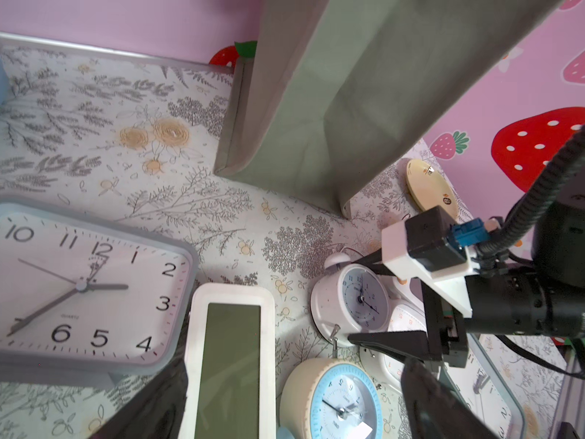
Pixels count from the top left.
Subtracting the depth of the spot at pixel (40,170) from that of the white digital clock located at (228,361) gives -49 millimetres.
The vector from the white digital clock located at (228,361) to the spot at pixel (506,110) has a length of 717 millimetres.
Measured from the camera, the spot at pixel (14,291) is 190 millimetres away.
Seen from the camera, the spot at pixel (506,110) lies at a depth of 543 millimetres.
